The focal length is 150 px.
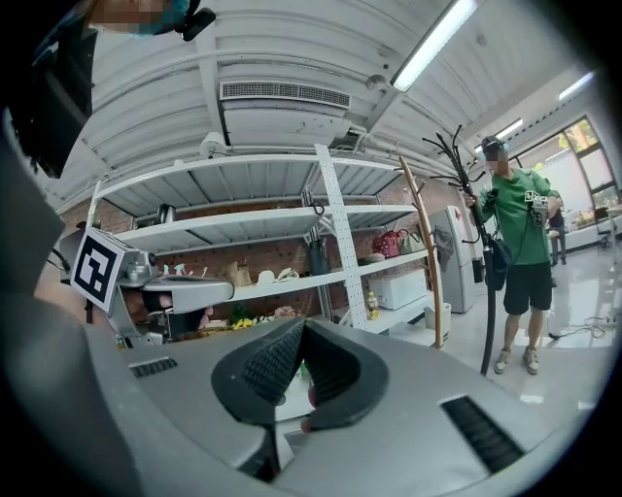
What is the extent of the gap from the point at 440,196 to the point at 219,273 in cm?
427.3

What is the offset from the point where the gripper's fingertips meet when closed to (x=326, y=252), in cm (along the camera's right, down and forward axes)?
(10.4, -2.0, 75.1)

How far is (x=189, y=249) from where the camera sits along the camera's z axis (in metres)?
1.13

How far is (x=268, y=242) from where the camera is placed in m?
1.41

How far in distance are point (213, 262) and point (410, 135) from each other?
11.125ft

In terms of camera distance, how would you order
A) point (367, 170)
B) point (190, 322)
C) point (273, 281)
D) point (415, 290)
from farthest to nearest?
point (367, 170), point (415, 290), point (273, 281), point (190, 322)

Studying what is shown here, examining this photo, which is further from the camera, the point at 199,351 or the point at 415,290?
the point at 415,290

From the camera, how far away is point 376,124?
1463 mm

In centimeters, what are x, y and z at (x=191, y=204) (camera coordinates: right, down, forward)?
(-115.6, -42.4, 118.3)

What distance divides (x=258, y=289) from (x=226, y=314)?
806 mm

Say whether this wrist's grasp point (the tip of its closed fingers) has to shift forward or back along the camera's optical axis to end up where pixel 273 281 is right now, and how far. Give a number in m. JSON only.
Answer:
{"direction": "forward", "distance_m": 0.770}

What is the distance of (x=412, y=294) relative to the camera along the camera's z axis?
3.526 ft

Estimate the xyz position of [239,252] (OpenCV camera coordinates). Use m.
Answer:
(-0.671, 0.053, 1.325)

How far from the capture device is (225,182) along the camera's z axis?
1019 mm

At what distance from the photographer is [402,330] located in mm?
1333

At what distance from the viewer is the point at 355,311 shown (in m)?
0.83

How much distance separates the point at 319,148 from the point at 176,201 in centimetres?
135.1

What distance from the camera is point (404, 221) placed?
78.58 inches

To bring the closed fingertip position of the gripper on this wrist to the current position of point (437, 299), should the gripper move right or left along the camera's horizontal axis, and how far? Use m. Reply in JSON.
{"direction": "right", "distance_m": 0.819}

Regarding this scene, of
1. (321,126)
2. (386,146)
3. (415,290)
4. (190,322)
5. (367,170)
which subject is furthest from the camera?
(386,146)

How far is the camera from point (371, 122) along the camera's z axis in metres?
1.50

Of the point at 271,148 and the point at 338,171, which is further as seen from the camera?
the point at 271,148

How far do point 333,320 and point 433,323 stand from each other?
1068 mm

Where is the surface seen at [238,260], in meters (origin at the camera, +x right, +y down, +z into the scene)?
(-0.677, 0.127, 1.313)

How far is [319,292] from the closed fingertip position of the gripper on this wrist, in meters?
1.34

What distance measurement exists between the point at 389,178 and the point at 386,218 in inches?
17.70

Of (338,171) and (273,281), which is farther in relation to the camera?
(338,171)
